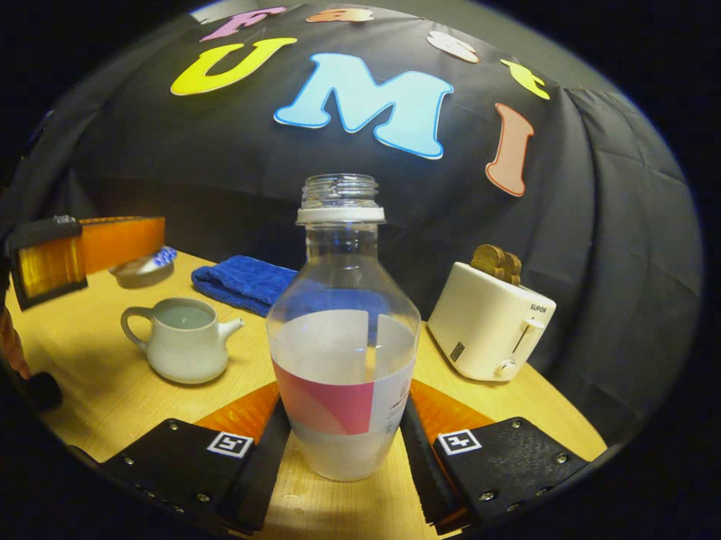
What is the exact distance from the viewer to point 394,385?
0.074m

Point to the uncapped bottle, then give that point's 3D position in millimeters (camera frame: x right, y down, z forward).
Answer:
(341, 353), at (-5, 28, 67)

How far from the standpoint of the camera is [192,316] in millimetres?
162

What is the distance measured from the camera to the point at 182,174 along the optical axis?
333 millimetres

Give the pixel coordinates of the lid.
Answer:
(144, 268)

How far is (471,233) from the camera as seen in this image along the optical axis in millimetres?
435

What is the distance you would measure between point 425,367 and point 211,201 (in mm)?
469

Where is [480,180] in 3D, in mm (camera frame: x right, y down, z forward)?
(244, -205, 407)

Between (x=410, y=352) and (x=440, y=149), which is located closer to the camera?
(x=410, y=352)

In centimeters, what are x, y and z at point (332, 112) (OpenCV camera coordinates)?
(-4.3, -31.7, 33.5)

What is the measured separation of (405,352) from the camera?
0.246 ft

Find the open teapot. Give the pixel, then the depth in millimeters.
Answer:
(185, 339), 133 millimeters

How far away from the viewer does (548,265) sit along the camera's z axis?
47.5 cm

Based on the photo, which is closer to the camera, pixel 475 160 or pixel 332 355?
pixel 332 355

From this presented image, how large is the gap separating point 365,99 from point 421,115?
4.38 inches

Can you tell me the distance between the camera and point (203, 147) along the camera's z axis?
1.058ft

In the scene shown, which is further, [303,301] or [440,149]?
[440,149]

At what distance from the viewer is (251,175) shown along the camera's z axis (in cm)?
35.3

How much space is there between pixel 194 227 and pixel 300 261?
0.229m

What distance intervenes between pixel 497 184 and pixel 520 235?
141 mm
